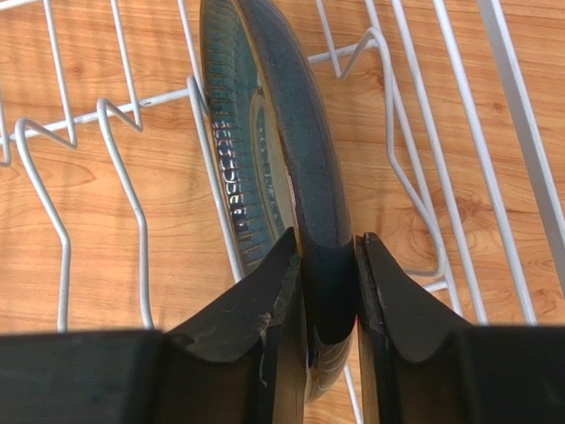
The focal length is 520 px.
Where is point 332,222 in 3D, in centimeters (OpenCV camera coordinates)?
(1.1, 0.2, 11.3)

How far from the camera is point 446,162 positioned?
0.239m

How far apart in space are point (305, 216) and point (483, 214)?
0.152 meters

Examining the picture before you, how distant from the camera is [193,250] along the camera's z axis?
25.2 centimetres

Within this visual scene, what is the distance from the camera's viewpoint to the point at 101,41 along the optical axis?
0.259 metres

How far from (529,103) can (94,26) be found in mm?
214

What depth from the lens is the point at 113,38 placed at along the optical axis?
0.259 meters

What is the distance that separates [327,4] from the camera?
0.246 m

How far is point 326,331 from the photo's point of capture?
117mm

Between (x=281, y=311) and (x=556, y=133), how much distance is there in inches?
7.93

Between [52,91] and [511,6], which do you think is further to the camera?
[52,91]

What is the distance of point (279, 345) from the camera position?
0.248 ft

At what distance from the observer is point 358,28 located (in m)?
0.244

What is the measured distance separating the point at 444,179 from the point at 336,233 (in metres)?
0.140

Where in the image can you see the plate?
(274, 140)

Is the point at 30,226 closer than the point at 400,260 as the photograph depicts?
No

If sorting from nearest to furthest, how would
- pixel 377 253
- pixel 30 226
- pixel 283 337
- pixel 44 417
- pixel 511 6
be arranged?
pixel 44 417 < pixel 283 337 < pixel 377 253 < pixel 511 6 < pixel 30 226

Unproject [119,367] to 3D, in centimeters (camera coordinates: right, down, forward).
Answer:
(-1.0, 1.0, 3.5)
